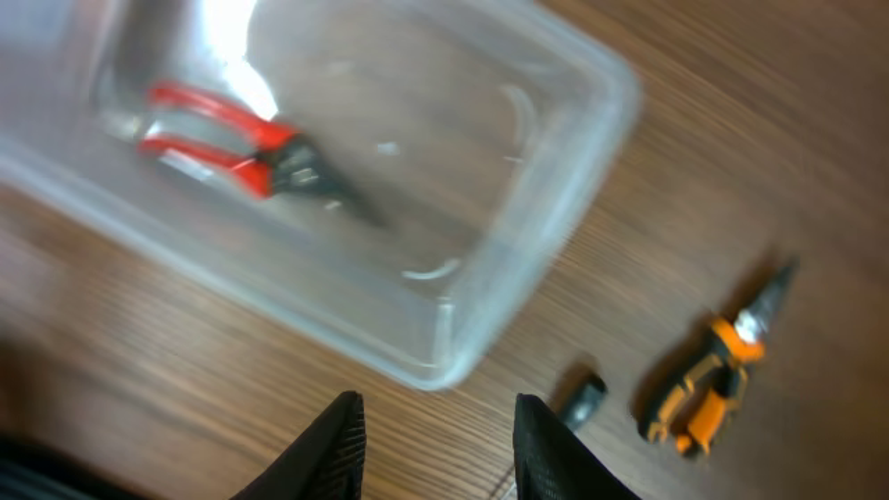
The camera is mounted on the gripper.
1. Operator check: the screwdriver at (585, 397) left or right of TCP?
Looks like right.
2. For alignment with the container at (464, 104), how much vertical motion in the tool frame does the gripper need? I need it in inches.
Looks like 1.4in up.
3. Fingertips to the red-handled pliers: how far? I need it in inches.
The gap is 9.7in.
4. Is the tool tip left of the container? (yes/no)
yes
